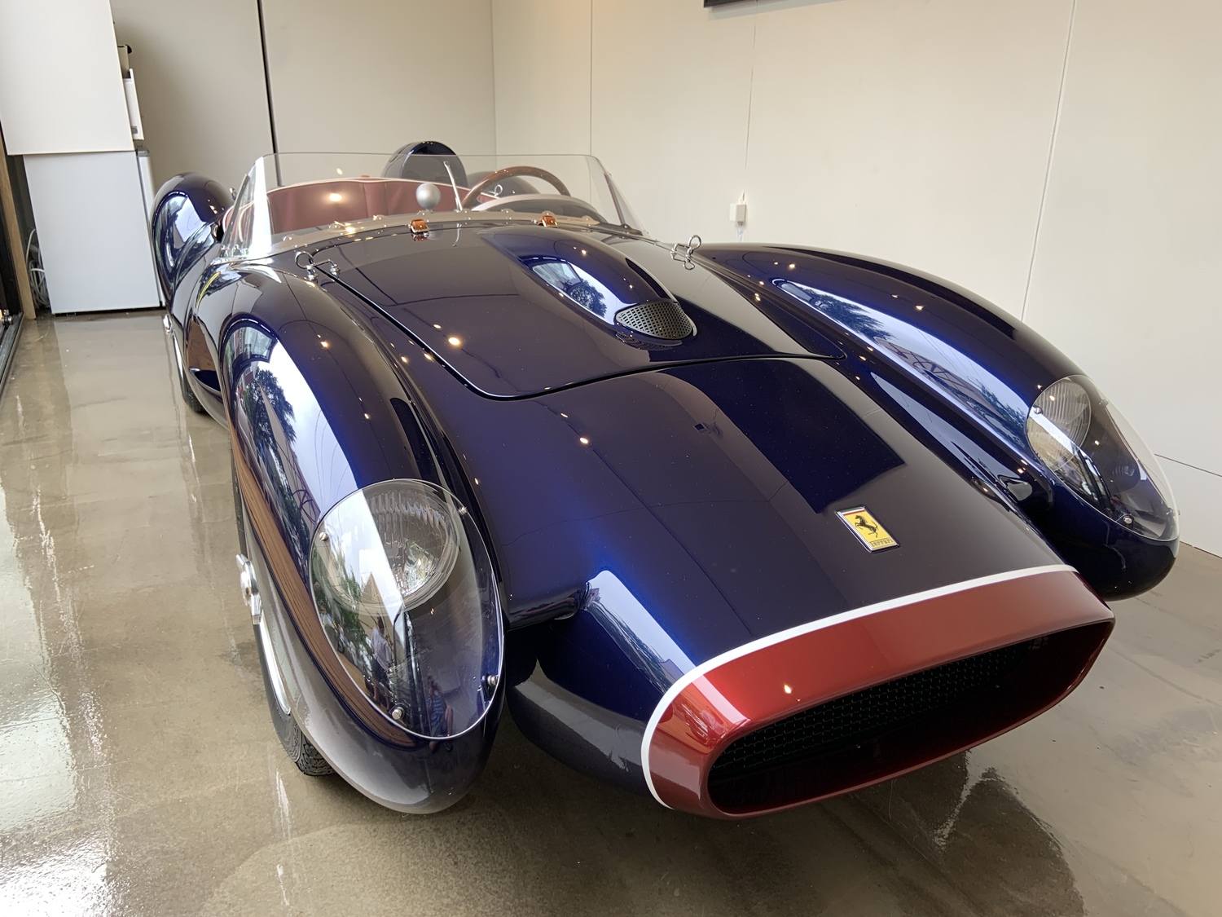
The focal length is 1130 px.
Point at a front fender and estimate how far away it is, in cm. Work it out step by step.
Location: (297, 476)
Edge pixels: (279, 274), (393, 806)
Apparent size = √((393 - 279)² + (806 - 274)²) = 544 px
Actual size ≈ 91.5 cm
Distance = focal length · actual size / apparent size = 1130 · 91.5 / 544 = 190.1 cm
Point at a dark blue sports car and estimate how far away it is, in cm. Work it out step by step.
Location: (637, 487)
Edge pixels: (182, 376), (1143, 589)
Apparent size = √((1143 - 182)² + (589 - 376)²) = 984 px
Actual size ≈ 174.4 cm
Distance = focal length · actual size / apparent size = 1130 · 174.4 / 984 = 200.3 cm
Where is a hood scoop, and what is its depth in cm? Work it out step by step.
Location: (596, 283)
Edge pixels: (491, 229), (689, 337)
Apparent size = √((689 - 491)² + (337 - 229)²) = 226 px
Actual size ≈ 49.2 cm
Distance = focal length · actual size / apparent size = 1130 · 49.2 / 226 = 246.0 cm
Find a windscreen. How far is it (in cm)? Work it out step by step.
Location: (408, 192)
Edge pixels: (236, 203), (610, 181)
Apparent size = √((610 - 236)² + (203 - 181)²) = 375 px
Actual size ≈ 107.9 cm
Distance = focal length · actual size / apparent size = 1130 · 107.9 / 375 = 325.1 cm
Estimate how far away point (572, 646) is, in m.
1.828
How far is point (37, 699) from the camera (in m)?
2.503
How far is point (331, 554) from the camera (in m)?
1.782
